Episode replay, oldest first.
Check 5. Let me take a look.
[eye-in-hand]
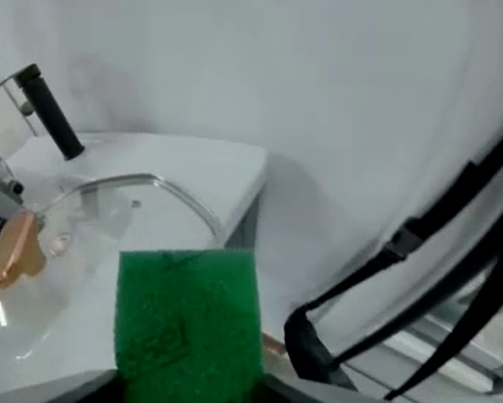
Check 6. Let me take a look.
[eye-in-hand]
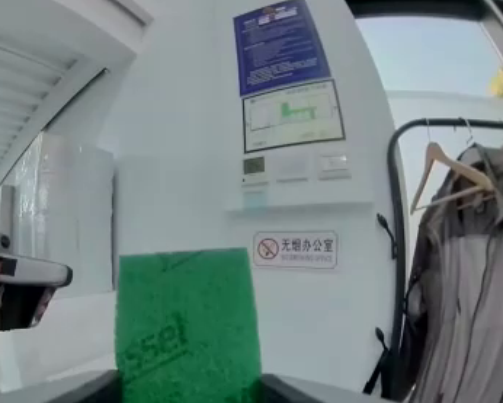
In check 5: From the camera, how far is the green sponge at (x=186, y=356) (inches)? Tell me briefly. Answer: Estimated at 3.2 in.
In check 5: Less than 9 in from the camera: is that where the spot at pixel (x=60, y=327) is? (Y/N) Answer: Y
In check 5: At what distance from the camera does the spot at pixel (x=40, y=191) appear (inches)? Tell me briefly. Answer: 13.0 in.
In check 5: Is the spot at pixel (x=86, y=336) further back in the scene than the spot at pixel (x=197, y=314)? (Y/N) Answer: Y
